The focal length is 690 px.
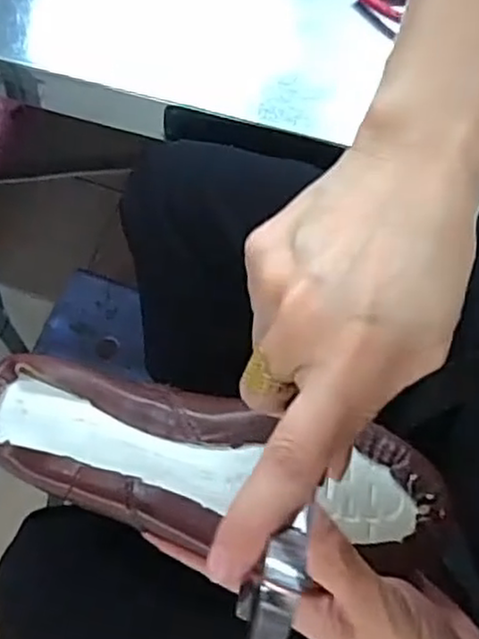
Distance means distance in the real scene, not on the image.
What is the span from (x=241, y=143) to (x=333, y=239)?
34.8 centimetres

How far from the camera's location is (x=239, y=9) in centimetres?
69.0

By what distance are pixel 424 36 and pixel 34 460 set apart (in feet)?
0.827

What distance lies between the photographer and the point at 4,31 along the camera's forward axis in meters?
0.603

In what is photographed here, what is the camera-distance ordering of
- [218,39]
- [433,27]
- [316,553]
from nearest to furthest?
[433,27], [316,553], [218,39]

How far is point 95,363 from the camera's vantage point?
104.1 centimetres

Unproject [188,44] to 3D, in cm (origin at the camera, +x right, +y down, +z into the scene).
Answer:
(-5.6, -30.6, 74.2)

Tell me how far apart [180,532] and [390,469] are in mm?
104

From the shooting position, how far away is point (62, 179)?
1.467 meters

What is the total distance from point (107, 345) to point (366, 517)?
75.8cm

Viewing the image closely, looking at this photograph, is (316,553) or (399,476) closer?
(316,553)

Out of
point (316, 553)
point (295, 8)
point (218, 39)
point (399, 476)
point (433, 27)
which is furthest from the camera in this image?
point (218, 39)

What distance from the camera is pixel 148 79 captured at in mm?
777

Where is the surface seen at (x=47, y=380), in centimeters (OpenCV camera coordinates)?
(-9.9, 3.1, 35.3)

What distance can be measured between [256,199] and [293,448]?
15.54 inches

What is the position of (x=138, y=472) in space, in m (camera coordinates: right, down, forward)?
(-0.049, 0.072, 0.336)

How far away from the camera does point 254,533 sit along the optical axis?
231mm

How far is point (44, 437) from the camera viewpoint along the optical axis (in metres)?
0.340

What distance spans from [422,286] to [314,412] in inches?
2.27

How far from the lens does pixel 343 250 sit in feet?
0.803

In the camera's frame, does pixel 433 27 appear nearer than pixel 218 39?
Yes

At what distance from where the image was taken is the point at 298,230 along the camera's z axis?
255 millimetres

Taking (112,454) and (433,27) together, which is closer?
(433,27)
